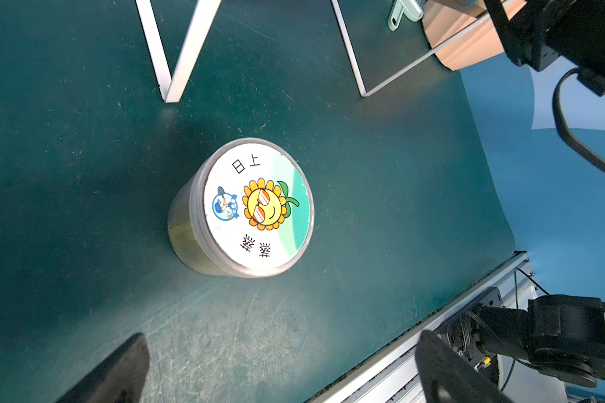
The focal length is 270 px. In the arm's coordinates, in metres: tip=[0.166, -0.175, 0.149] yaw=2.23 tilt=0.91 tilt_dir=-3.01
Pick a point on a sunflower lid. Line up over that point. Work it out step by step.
Sunflower lid: at (257, 203)
Spot straight below the gripper: (186, 294)
Offset right in the image ≈ 0.015 m
Offset up in the image ≈ 0.053 m
Image right, in the arm's axes = (cos(yaw), sin(yaw)) = (cos(2.23), sin(2.23)) = (-0.612, 0.790)
Image up, in the arm's axes = (-sin(yaw), cos(yaw)) = (-0.790, -0.612)
Move = offset right × image right + offset up × image up = 0.015 × (-0.612, 0.790) + 0.053 × (-0.790, -0.612) = (-0.051, -0.021) m
Target = tip + move = (0.166, -0.175) + (-0.051, -0.021) = (0.115, -0.196) m
Length of the move = √((-0.051)² + (-0.021)²) = 0.055 m
Already lined up (within 0.02 m)? 0.055 ≥ 0.02, so no
